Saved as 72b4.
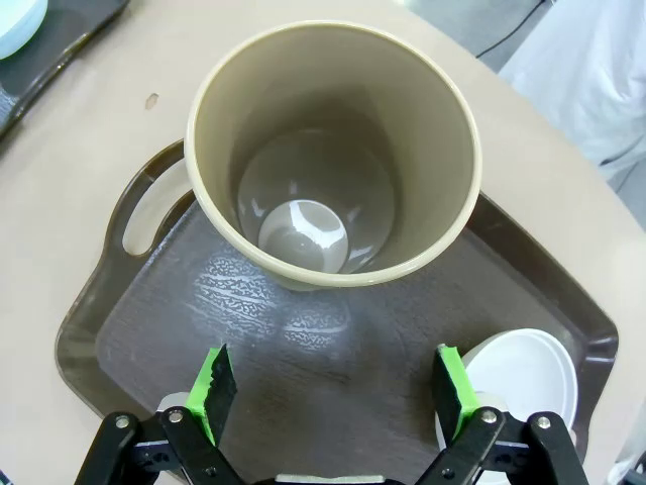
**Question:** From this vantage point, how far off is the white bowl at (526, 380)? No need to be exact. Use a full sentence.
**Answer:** From the look of it, the white bowl at (526, 380) is 24 centimeters from the camera.

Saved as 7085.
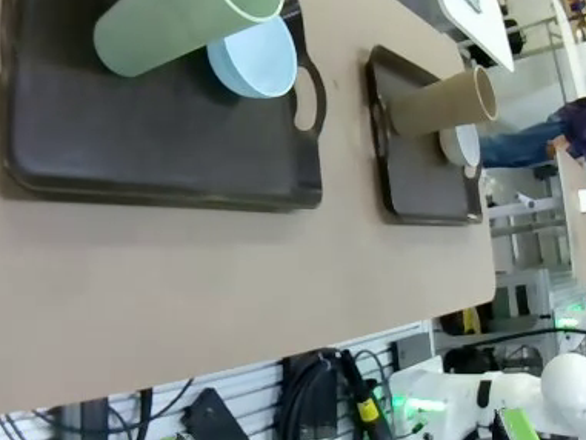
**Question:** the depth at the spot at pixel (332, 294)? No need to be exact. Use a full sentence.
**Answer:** The distance from the camera to the spot at pixel (332, 294) is 69 centimeters.

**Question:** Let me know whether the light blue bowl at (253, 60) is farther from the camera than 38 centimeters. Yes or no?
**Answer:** yes

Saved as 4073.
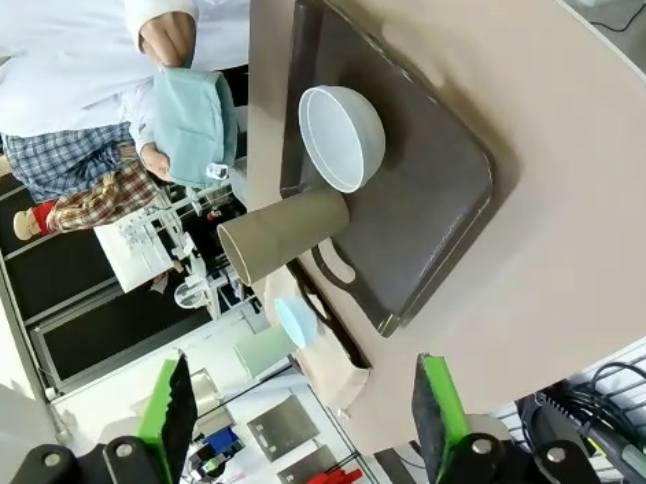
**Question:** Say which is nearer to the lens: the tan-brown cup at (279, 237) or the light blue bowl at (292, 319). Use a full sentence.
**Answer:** In the comparison between the tan-brown cup at (279, 237) and the light blue bowl at (292, 319), the closer to the camera is the tan-brown cup.

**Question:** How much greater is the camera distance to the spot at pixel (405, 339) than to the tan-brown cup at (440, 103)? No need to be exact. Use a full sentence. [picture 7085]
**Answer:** The offset in depth of the spot at pixel (405, 339) relative to the tan-brown cup at (440, 103) is 28 centimeters.

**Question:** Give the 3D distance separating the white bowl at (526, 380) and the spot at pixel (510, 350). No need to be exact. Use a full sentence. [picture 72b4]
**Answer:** Going straight from the white bowl at (526, 380) to the spot at pixel (510, 350) covers 5 centimeters.

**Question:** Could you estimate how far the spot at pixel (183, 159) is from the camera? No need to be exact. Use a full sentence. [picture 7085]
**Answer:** From the look of it, the spot at pixel (183, 159) is 53 centimeters from the camera.

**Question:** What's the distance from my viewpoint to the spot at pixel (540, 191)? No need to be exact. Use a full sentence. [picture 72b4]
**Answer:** The distance from the camera to the spot at pixel (540, 191) is 30 centimeters.

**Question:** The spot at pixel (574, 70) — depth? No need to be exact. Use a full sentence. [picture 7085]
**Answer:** The camera is separated from the spot at pixel (574, 70) by 319 centimeters.

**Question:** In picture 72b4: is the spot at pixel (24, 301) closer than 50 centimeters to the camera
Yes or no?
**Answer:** yes

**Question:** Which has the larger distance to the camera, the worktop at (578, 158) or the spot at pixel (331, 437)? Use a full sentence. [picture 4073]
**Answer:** Seen from the camera, of the worktop at (578, 158) and the spot at pixel (331, 437) the further one is the spot at pixel (331, 437).

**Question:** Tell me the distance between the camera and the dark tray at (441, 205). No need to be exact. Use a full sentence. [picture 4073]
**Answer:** Seen from the camera, the dark tray at (441, 205) lies at a depth of 48 centimeters.

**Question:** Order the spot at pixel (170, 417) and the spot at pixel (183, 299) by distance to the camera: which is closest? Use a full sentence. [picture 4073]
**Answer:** Checking the spot at pixel (170, 417) against the spot at pixel (183, 299), the one with less depth is the spot at pixel (170, 417).

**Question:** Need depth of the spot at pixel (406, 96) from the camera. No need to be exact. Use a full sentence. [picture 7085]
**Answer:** In camera coordinates, the spot at pixel (406, 96) has a depth of 87 centimeters.

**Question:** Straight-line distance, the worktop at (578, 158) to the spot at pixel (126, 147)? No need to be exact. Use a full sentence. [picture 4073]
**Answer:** distance from the worktop at (578, 158) to the spot at pixel (126, 147) is roughly 233 centimeters

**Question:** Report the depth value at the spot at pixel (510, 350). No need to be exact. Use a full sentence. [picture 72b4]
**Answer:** The image puts the spot at pixel (510, 350) at a depth of 22 centimeters.

